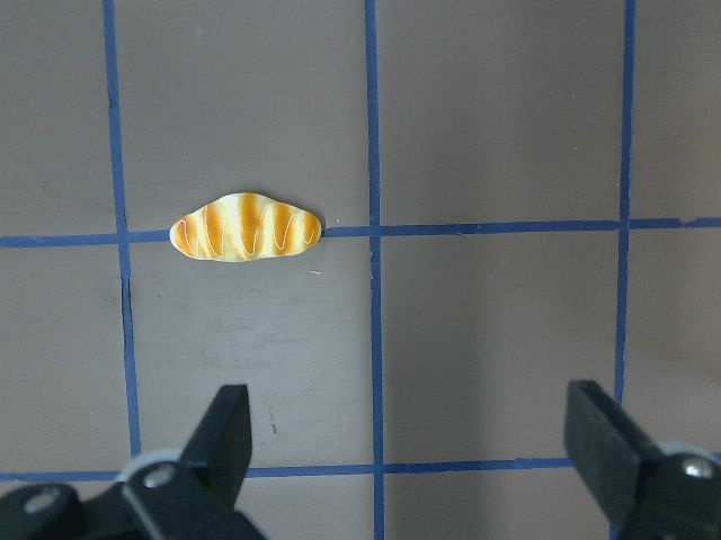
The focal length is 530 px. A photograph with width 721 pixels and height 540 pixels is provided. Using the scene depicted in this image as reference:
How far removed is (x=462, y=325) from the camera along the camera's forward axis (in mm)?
511

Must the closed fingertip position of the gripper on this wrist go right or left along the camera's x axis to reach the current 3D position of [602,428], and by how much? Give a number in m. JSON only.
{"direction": "right", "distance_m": 0.042}

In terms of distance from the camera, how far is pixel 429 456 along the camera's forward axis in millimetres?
523

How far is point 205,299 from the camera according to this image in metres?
0.504

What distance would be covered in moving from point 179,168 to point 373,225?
188mm

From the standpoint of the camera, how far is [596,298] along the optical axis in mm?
510

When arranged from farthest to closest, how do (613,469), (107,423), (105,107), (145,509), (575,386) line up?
(107,423) → (105,107) → (575,386) → (613,469) → (145,509)

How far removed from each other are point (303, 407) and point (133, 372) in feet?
0.551

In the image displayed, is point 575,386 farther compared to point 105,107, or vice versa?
point 105,107

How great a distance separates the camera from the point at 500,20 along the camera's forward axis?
482 millimetres

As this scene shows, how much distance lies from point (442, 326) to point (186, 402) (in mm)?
260

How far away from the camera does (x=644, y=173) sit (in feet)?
1.635

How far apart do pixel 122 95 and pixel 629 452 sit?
0.508 meters

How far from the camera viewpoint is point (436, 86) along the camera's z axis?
1.598ft

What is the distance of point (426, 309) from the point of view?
509mm

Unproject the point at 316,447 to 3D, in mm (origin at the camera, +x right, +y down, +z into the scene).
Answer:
(-53, 177, 521)

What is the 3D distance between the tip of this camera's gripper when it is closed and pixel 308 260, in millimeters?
353

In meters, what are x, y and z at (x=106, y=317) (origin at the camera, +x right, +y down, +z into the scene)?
(-0.252, 0.047, 0.504)

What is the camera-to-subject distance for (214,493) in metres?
0.110

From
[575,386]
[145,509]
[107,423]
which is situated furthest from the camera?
[107,423]

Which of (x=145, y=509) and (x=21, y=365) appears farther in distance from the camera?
(x=21, y=365)

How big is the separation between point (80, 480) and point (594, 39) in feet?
2.134

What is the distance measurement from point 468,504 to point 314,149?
38.2 centimetres

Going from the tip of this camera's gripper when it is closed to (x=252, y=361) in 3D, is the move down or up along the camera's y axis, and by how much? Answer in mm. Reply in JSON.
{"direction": "down", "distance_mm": 52}

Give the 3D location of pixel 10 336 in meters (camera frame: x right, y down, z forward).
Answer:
(-0.345, 0.066, 0.504)

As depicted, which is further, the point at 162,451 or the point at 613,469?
the point at 162,451

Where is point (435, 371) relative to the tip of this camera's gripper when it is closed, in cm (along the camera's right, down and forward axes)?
(5.2, 6.3, 35.6)
